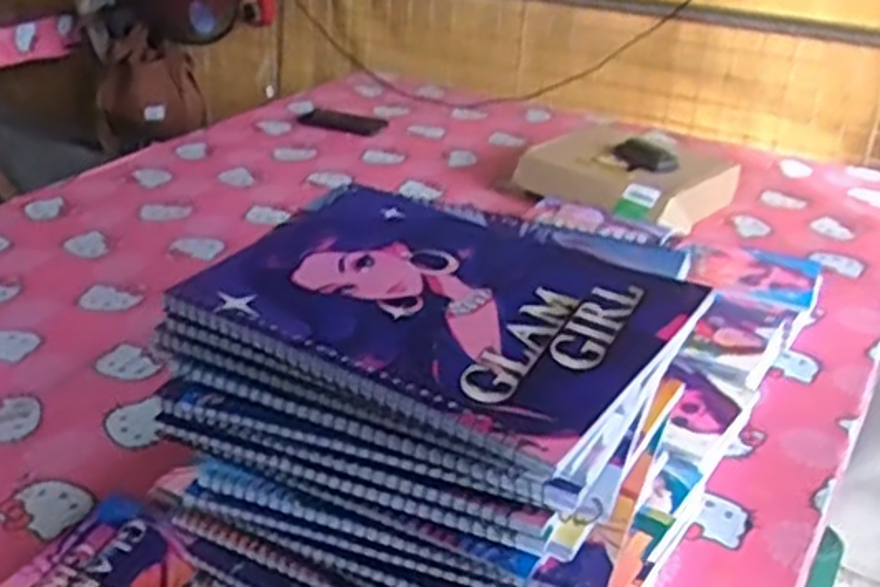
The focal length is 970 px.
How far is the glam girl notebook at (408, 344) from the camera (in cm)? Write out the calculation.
Opposite edges: (170, 300), (710, 290)
Physical size: about 24.2 cm
Size in pixels = sqrt((710 - 170)^2 + (300 - 290)^2) = 540 px
Distance from the camera = focal length * physical size / size in pixels = 970 * 24.2 / 540 = 43.5 cm
